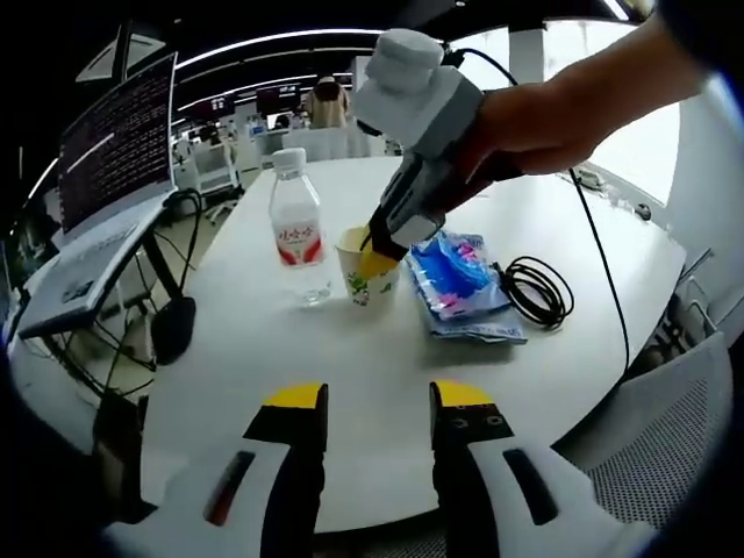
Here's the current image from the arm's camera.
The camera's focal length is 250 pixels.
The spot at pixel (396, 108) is 0.21 m above the work surface.
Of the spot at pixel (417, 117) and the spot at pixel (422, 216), the spot at pixel (422, 216) is lower.
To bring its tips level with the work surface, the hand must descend 0.09 m.
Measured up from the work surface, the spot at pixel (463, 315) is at 0.02 m.
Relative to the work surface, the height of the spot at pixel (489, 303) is 0.03 m.
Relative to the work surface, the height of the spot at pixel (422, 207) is 0.14 m.
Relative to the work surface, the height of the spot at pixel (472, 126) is 0.20 m.
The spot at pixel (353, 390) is 0.00 m above the work surface.
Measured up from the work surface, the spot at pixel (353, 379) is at 0.00 m.
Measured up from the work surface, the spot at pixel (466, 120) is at 0.20 m.
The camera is 0.20 m above the work surface.
